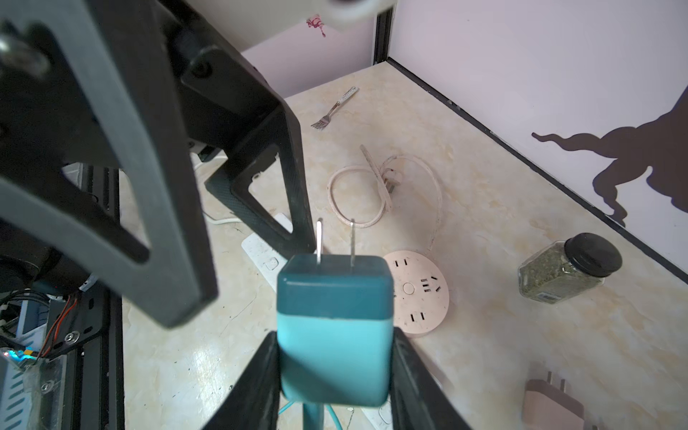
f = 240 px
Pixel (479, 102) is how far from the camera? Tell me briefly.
53.3cm.
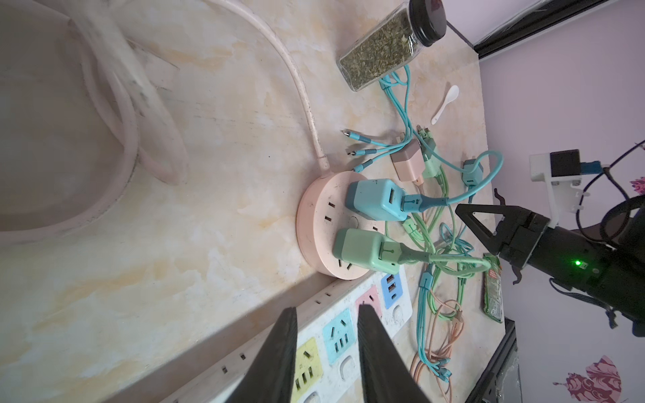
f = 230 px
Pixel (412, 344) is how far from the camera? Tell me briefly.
32.5cm.
